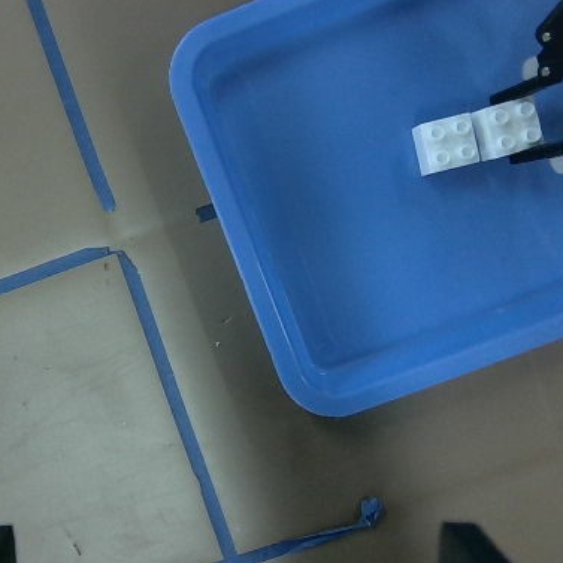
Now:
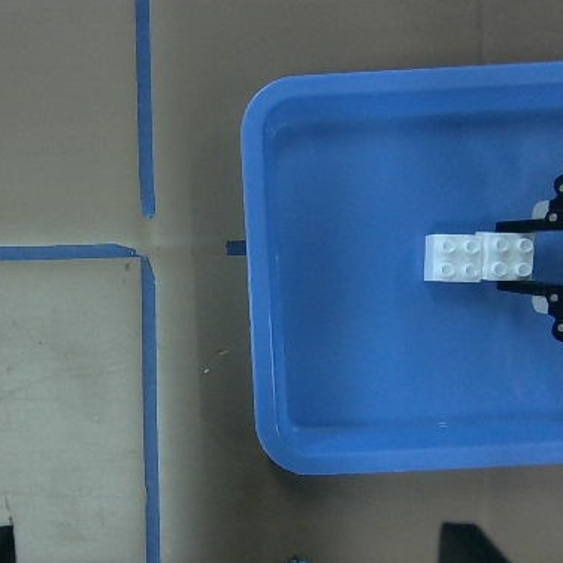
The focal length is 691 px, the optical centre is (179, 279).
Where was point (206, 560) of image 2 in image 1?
[279, 527]
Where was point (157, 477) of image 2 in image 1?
[203, 461]
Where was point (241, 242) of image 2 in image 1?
[209, 206]
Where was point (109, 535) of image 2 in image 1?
[176, 532]
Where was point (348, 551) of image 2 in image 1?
[416, 475]
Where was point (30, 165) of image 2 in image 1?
out of view
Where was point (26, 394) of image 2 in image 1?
[49, 422]
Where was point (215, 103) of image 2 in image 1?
[139, 74]
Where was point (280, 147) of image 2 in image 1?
[217, 96]
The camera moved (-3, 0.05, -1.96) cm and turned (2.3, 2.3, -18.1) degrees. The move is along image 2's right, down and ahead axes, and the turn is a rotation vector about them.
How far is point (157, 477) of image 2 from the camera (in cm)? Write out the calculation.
In image 1: (203, 461)
Lens distortion: small
Without the rotation = (203, 461) rotated by (-2.3, -2.3, 18.1) degrees = (113, 485)
Parallax in x = 113 − 157 = -44 px
Pixels from centre = 113 − 179 = -66 px
Depth = (focal length × move right − pixels from centre × move ahead) / parallax = (691 × (-3) − (-66) × (-1.96)) / (-44) = (-2073 − 129.36) / (-44) = -2202.36 / (-44) = 50.1 cm
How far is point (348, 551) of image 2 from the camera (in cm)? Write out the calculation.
In image 1: (416, 475)
Lens distortion: small
Without the rotation = (416, 475) rotated by (-2.3, -2.3, 18.1) degrees = (312, 563)
Parallax in x = 312 − 348 = -36 px
Pixels from centre = 312 − 179 = 133 px
Depth = (focal length × move right − pixels from centre × move ahead) / parallax = (691 × (-3) − 133 × (-1.96)) / (-36) = (-2073 − (-260.68)) / (-36) = -1812.32 / (-36) = 50.3 cm
